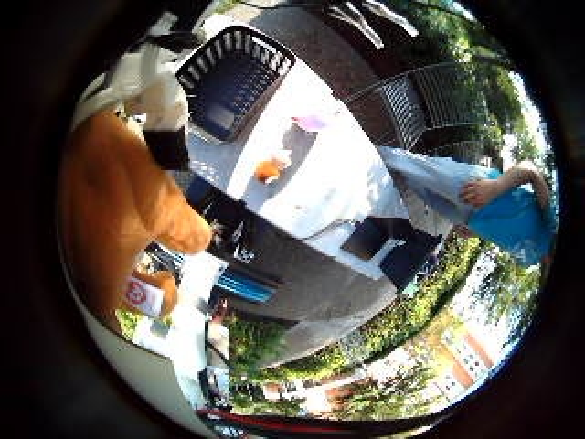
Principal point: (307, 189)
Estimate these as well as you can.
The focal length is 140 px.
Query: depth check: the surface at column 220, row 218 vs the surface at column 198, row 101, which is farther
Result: The surface at column 220, row 218.
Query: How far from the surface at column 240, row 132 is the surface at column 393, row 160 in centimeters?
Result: 80.6cm.
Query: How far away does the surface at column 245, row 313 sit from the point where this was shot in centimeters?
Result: 149.3cm.
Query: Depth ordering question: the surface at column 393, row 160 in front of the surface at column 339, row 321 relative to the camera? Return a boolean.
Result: True
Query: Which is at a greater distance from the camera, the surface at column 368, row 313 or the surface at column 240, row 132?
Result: The surface at column 368, row 313.
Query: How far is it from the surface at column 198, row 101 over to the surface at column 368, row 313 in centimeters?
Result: 445.2cm.
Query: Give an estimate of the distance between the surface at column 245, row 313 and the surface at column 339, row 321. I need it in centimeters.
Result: 202.6cm.
